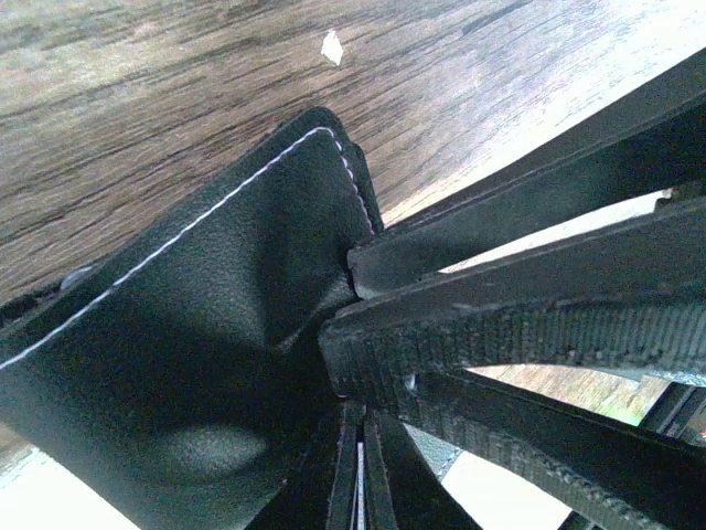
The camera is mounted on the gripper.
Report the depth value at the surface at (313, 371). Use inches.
It's 3.5 inches away.
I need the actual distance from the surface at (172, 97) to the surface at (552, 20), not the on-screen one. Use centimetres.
11.1 centimetres
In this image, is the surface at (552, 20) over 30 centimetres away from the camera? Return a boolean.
false
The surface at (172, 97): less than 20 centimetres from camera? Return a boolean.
true
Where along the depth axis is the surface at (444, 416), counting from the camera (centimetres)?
About 6.6 centimetres.
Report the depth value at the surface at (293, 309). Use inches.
The camera is 3.2 inches from the surface at (293, 309).
